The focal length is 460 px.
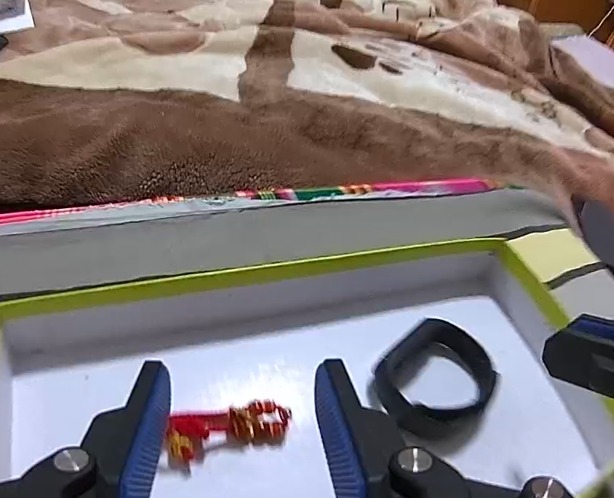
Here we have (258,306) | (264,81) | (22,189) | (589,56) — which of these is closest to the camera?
(258,306)

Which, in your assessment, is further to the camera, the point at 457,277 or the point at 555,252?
the point at 555,252

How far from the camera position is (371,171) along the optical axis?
506 mm

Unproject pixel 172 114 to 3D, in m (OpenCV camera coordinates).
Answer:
(-0.142, -0.146, 0.464)

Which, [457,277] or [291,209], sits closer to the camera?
[457,277]

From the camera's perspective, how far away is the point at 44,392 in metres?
0.17

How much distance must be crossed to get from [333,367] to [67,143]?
1.349ft

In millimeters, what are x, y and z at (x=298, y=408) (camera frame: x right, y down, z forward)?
(-2, 69, 192)

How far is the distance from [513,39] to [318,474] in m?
1.22

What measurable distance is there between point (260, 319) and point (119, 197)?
0.26m

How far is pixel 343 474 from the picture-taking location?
0.09 meters

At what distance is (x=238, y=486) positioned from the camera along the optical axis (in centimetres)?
16.0

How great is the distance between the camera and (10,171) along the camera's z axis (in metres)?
0.39

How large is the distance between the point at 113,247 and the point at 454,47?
0.93 m

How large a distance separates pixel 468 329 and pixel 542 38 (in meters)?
1.20

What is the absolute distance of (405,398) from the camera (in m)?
0.18

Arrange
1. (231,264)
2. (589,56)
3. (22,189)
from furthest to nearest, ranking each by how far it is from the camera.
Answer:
(589,56) > (22,189) > (231,264)

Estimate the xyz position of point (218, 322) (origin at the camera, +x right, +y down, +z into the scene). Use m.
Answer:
(-0.041, 0.035, 0.210)

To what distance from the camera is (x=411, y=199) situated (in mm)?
333

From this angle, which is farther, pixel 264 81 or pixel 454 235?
pixel 264 81

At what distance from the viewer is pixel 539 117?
2.484ft

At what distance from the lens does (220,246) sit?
25.7 centimetres

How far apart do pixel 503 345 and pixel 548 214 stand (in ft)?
0.59
